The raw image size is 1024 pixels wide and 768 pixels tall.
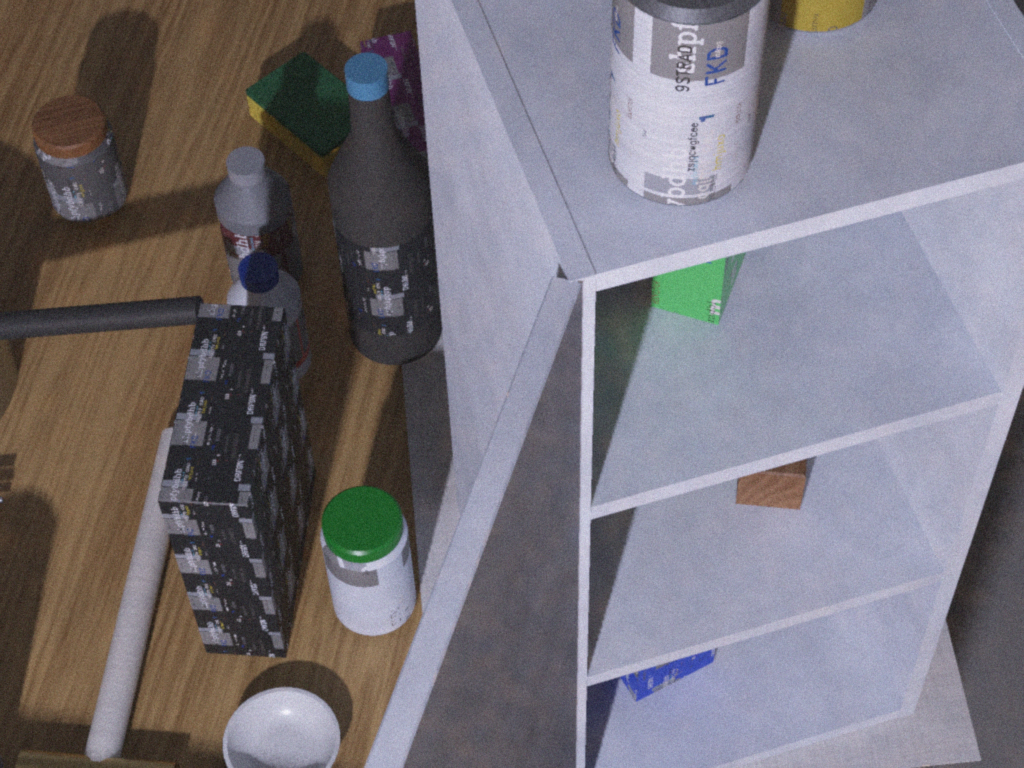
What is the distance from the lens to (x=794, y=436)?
1.06 meters

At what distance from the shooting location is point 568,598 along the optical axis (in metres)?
1.07

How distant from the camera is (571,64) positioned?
3.107ft

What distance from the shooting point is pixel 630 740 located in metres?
1.39

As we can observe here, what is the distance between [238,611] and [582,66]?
1.930 feet

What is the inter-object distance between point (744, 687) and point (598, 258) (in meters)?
0.61

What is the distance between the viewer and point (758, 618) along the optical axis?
1.22 m

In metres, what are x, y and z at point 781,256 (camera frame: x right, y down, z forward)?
(0.154, -0.073, 1.129)

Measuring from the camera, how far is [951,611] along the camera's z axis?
2478mm

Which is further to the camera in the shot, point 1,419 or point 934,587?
point 1,419

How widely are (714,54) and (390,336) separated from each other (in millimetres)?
775

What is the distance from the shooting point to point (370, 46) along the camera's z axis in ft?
5.72

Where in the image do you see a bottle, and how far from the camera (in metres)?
(256,213), 1.555 metres

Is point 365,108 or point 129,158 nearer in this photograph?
point 365,108

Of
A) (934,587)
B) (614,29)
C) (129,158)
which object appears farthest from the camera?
(129,158)

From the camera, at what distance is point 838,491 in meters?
1.27

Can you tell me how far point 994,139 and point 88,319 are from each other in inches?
31.33

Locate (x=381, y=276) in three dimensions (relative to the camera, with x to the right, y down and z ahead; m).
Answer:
(-0.099, -0.081, 1.497)
